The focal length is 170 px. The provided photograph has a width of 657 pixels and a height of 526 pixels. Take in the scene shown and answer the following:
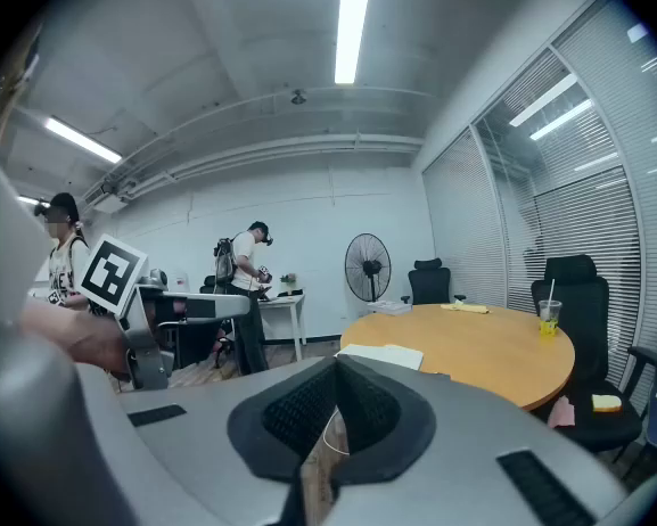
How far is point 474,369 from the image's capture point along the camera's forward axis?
1.075ft

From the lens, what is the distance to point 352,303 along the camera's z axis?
7.757ft

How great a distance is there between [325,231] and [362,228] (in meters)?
0.542

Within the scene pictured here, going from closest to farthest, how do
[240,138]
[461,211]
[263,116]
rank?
[461,211] < [263,116] < [240,138]

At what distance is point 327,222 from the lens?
2439 mm

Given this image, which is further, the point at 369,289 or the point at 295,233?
the point at 295,233

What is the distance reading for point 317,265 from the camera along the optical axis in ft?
7.892

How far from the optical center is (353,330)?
783 mm

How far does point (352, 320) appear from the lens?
2.358 meters

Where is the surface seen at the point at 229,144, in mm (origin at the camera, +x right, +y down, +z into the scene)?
(-1631, -1945, 2301)

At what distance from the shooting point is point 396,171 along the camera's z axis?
2465 mm

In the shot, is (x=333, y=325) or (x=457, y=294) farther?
(x=333, y=325)

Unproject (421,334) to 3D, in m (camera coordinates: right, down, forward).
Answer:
(0.393, 0.301, 0.632)

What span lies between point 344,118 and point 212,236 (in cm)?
275.8

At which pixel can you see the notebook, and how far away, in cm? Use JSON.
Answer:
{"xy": [380, 354], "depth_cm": 50.3}

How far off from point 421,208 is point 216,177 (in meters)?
3.374

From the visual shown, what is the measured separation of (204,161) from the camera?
191.5 centimetres

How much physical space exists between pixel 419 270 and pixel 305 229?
163.8cm
